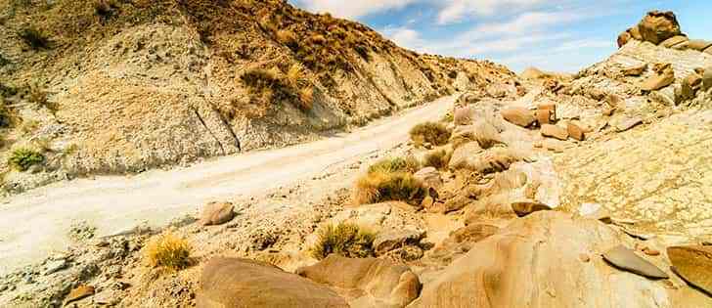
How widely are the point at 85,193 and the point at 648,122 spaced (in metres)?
15.7

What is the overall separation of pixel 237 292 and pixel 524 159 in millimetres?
8566

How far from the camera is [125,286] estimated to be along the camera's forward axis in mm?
6883

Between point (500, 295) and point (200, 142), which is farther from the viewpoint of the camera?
point (200, 142)

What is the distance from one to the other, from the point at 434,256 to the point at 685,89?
24.6 ft

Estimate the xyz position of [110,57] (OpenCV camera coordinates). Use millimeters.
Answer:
(-11642, -4583, 17047)

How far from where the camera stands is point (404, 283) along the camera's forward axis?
5098 millimetres

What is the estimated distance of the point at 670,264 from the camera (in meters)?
4.60

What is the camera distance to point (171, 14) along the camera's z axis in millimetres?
20578

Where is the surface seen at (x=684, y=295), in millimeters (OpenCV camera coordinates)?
(3715, 1606, 4078)

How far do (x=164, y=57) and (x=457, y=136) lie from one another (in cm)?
1507

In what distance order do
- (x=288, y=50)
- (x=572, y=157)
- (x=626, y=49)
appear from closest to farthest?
(x=572, y=157), (x=626, y=49), (x=288, y=50)

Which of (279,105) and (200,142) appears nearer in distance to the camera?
(200,142)

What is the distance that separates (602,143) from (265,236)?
8.56m

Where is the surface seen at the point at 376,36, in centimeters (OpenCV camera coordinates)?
(221, -1292, 3966)

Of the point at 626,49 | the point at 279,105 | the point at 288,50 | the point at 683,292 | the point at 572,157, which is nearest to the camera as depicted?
the point at 683,292

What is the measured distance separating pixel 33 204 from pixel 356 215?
8.98 metres

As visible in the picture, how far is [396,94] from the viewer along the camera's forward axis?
31.0 metres

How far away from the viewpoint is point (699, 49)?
11.3m

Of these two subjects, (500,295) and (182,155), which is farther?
(182,155)

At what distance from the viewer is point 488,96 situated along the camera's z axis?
23234mm

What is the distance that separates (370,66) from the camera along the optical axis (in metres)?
31.5

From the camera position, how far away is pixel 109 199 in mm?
10398
